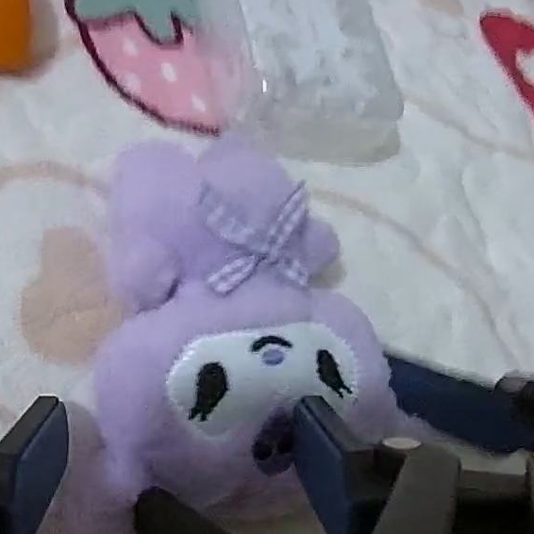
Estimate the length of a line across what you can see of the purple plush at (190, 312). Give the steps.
Real size ≈ 9.8 cm
Edges: (144, 144), (248, 518)
Size in the image = √((248 - 144)² + (518 - 144)²) = 388 px
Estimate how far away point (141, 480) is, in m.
0.15
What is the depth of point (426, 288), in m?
0.23
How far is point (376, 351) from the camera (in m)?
0.18
